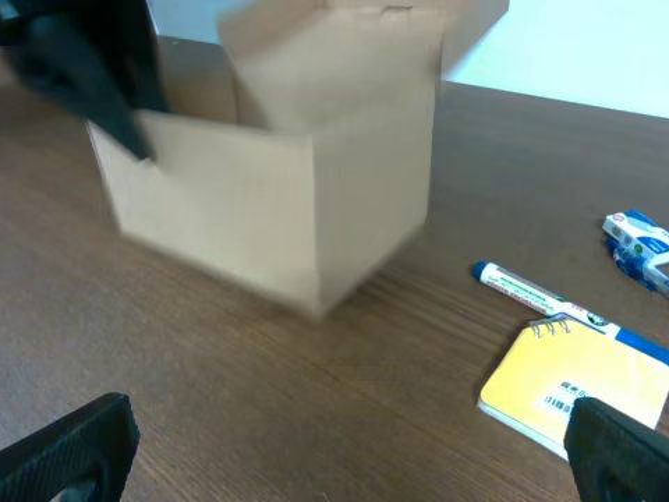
| 3D dist pixel (650, 265) to pixel (333, 215) | 24.2 cm |
| pixel (404, 385) depth estimate | 27.1 cm |
| est. distance pixel (404, 385) to pixel (186, 138) | 18.7 cm |
